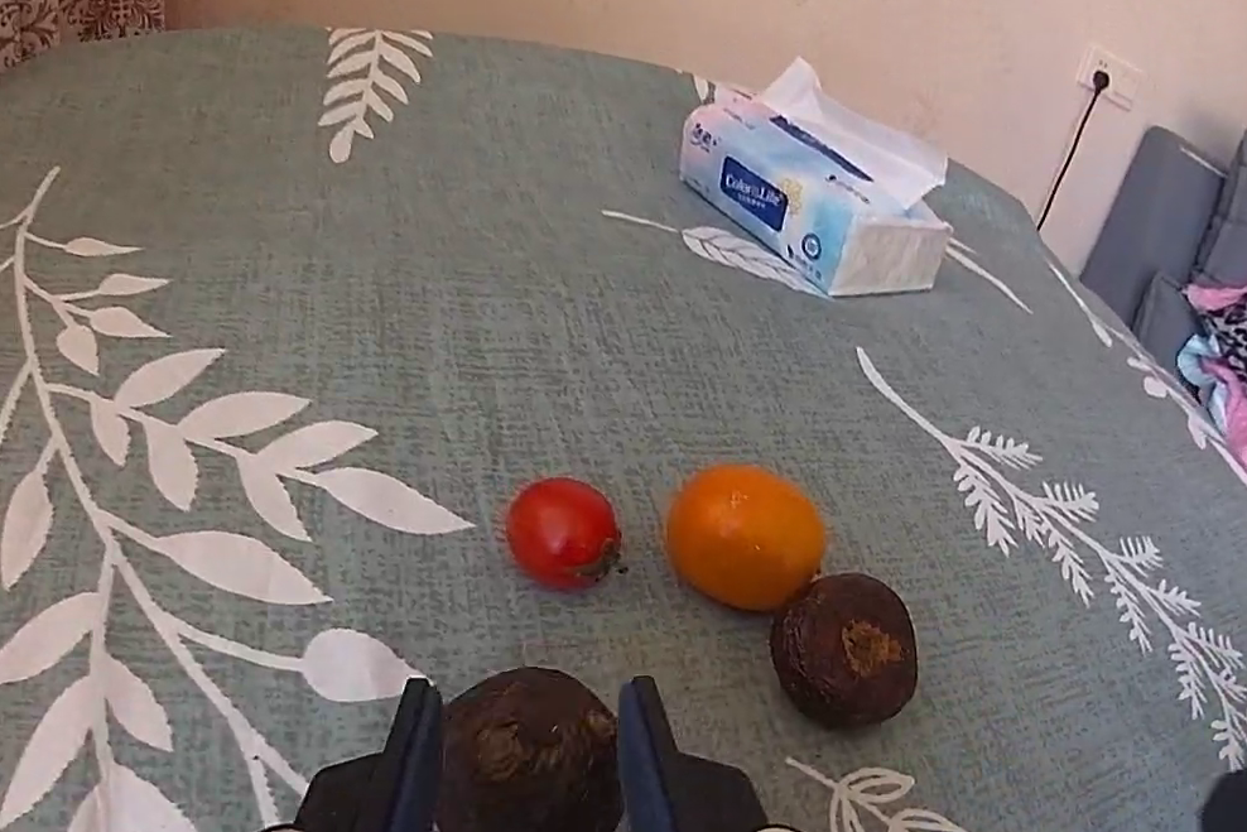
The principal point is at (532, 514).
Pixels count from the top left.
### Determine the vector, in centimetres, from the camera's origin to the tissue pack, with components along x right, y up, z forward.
(13.0, 14.3, 32.2)

